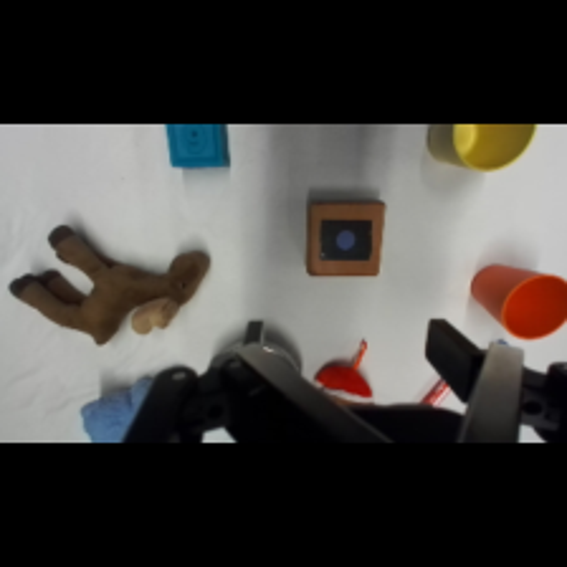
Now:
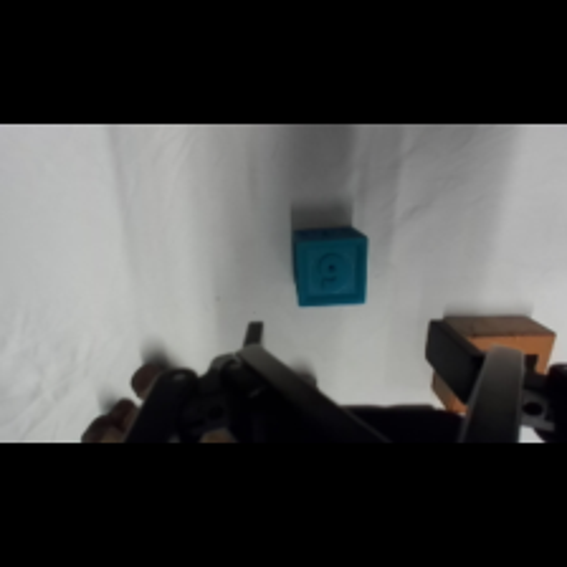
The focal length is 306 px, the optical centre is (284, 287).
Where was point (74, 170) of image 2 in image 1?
out of view
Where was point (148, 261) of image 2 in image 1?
[65, 145]
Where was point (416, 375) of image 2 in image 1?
[292, 254]
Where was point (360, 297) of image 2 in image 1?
[221, 162]
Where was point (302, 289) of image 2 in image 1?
[174, 153]
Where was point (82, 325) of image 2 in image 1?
[14, 202]
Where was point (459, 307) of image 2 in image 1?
[320, 191]
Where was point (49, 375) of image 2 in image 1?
out of view
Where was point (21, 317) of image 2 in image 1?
out of view
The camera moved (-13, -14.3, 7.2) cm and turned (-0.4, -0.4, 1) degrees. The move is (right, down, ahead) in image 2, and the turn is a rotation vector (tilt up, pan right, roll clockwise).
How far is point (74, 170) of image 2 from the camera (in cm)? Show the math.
Match in image 1: out of view, so can't triangulate
Depth ≈ 26.8 cm
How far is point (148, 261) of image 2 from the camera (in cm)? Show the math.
Match in image 1: (65, 145)
Lens distortion: small
Corrected for the turn = (65, 145) rotated by (0.4, 0.4, -1) degrees = (65, 147)
Parallax in y = 147 - 261 = -114 px
Pixels from centre = 147 - 287 = -140 px
Depth = (focal length * move down - pixels from centre * move ahead) / parallax = (306 * (-14.3) - (-140) * 7.2) / (-114) = (-4375.8 - (-1008)) / (-114) = -3367.8 / (-114) = 29.5 cm
